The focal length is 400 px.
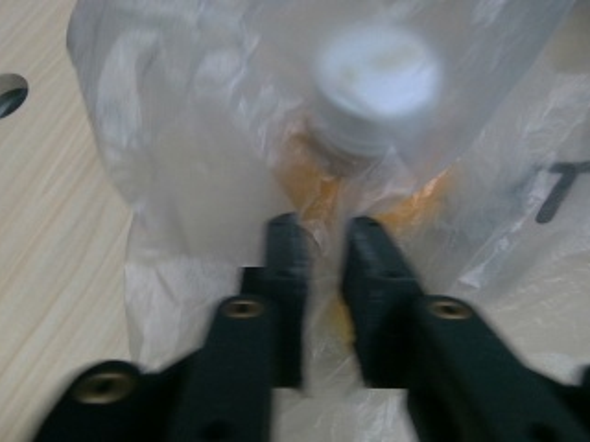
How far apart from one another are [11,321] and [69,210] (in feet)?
0.26

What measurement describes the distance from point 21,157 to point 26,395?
6.76 inches

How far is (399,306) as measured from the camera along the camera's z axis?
75mm

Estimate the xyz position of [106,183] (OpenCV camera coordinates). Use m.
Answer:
(-0.135, -0.027, 0.282)

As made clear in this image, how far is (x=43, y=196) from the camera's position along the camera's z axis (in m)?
0.28

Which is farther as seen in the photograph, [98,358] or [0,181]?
[0,181]

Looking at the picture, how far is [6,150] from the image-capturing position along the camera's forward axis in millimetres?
299

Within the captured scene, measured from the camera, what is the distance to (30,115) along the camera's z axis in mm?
311

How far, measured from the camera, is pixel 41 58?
0.34 metres

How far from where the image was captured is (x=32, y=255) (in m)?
0.26

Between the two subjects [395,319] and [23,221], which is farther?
[23,221]

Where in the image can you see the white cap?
[375, 78]

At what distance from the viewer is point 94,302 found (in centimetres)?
24.7

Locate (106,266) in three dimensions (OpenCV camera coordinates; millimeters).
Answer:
(-122, 29, 256)

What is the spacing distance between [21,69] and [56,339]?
0.24 metres

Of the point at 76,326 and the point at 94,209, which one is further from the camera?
the point at 94,209

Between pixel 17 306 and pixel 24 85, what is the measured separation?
0.632 ft

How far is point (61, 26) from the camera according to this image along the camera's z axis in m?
0.35
